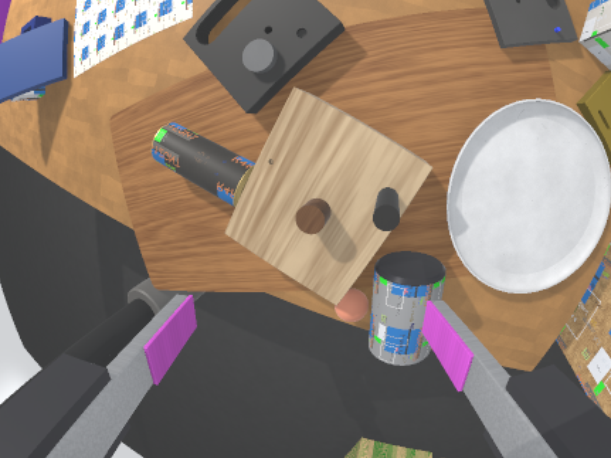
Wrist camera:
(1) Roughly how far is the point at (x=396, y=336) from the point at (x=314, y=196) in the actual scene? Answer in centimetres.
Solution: 16 cm
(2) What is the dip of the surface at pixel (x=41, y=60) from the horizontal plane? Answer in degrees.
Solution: 34°
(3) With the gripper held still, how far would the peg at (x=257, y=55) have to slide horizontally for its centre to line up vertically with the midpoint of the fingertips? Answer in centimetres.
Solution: 18 cm
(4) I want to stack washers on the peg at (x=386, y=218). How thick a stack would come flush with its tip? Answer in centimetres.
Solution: 6 cm
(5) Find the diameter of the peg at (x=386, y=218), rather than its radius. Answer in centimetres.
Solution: 2 cm
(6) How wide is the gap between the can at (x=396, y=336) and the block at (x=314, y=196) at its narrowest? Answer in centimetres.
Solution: 1 cm
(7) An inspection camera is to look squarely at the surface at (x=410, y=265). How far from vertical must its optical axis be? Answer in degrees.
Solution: 90°
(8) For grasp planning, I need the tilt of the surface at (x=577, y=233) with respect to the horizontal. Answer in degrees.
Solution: 2°
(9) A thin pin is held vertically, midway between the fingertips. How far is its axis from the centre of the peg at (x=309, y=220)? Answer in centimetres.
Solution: 4 cm
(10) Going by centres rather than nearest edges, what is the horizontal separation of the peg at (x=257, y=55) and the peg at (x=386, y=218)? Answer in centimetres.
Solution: 19 cm
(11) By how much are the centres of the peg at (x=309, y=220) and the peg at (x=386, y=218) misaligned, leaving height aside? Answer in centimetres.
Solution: 7 cm
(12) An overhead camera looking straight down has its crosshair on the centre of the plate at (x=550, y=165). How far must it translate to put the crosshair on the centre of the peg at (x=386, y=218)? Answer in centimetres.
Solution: 17 cm
